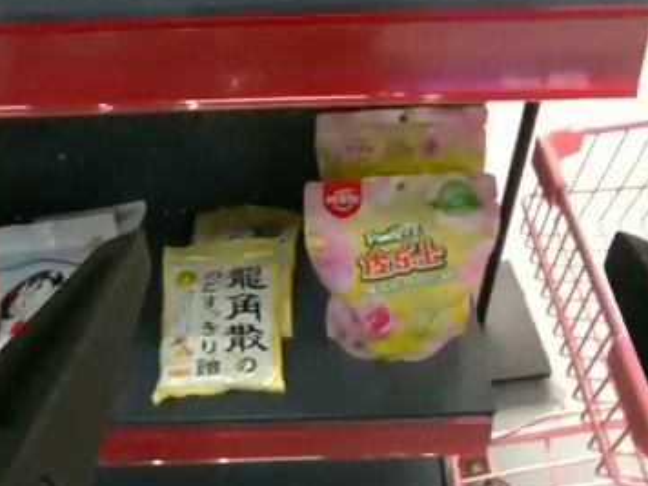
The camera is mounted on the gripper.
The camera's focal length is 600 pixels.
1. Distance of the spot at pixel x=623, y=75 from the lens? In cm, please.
about 27.4 cm
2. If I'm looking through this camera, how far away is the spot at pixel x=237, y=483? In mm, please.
about 924 mm
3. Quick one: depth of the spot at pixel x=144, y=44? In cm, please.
about 26.8 cm
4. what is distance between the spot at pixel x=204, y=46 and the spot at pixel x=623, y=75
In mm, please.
about 189 mm
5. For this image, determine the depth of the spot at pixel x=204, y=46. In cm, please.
about 26.9 cm
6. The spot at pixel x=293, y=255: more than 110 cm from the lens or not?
nope
